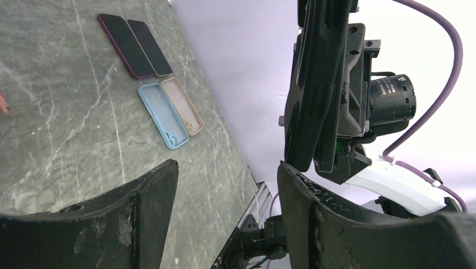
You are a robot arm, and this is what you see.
<question>Find the distance between the dark phone located at x=141, y=31 and the camera. Use cm. Reply in plain English.</question>
<answer>Maybe 58.3 centimetres.</answer>
<question>how long is the pale blue case located at x=159, y=106 actually, not in the image
Use cm. Reply in plain English.</question>
<answer>Best guess, 15.5 centimetres.</answer>
<question>I'd like the distance from the camera to the pale blue case located at x=159, y=106. Use cm. Reply in plain English.</question>
<answer>Around 54.5 centimetres.</answer>
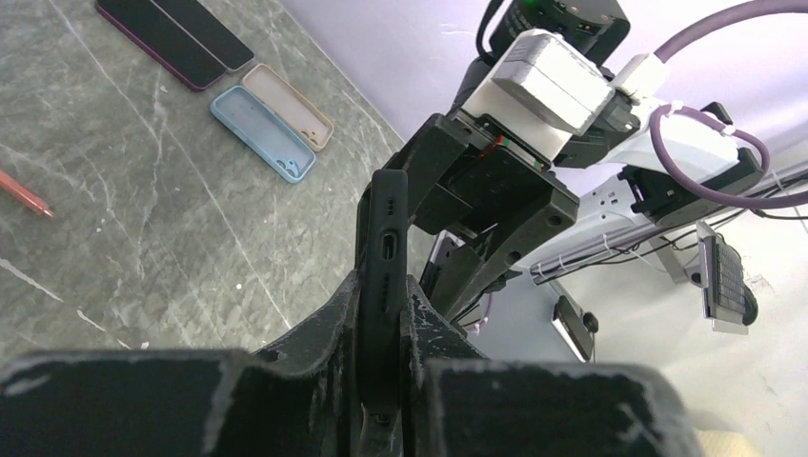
<question>Find the distance between the phone located at x=141, y=21 and the camera. Use cm. Reply in plain English.</question>
<answer>Maybe 51.6 centimetres.</answer>
<question>I'd like the distance from the camera to the pale blue case located at x=239, y=109. Use cm. Reply in plain English.</question>
<answer>Around 57.1 centimetres.</answer>
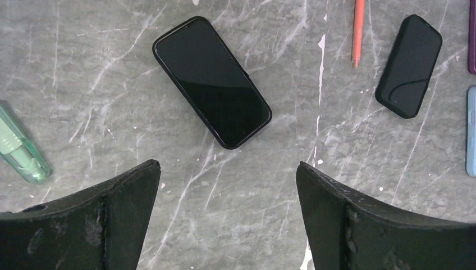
<question>Find the distance between the pale blue case located at x=473, y=160 and the camera. Use cm. Reply in plain English.</question>
<answer>Maybe 39.6 centimetres.</answer>
<question>I'd like the distance from the camera to the phone located at x=195, y=58. Use cm. Reply in plain English.</question>
<answer>Around 27.6 centimetres.</answer>
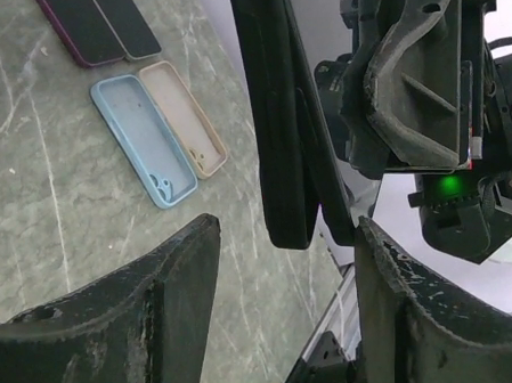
<question>Find the distance between the pale blue case located at x=135, y=120 and the camera. Use cm. Reply in plain English.</question>
<answer>Maybe 54.6 centimetres.</answer>
